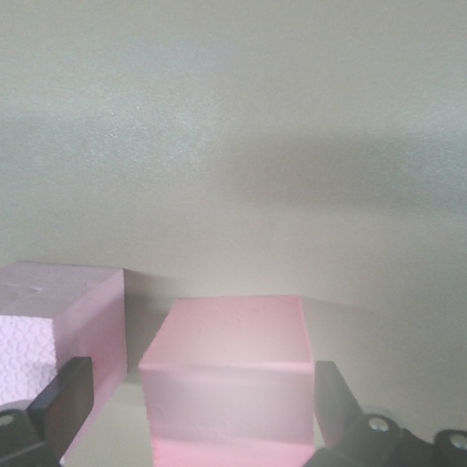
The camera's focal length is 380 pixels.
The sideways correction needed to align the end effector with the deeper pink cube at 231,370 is 1.1 centimeters right.
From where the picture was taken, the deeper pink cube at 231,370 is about 12.7 centimeters away.
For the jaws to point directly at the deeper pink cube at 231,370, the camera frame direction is up.
